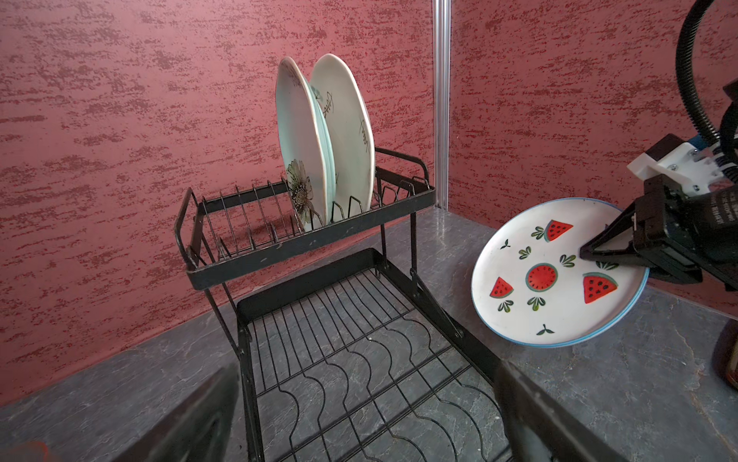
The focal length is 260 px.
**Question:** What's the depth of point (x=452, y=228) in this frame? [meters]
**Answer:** Point (x=452, y=228) sits about 0.726 m away.

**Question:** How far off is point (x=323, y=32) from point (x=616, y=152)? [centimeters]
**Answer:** Just about 62.0 cm.

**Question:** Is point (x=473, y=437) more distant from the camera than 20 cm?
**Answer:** yes

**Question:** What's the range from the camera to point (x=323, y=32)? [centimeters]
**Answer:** It's about 53.9 cm away.

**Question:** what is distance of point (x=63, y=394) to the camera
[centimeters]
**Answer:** Its depth is about 42.8 cm.

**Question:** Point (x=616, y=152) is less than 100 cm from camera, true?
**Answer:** yes

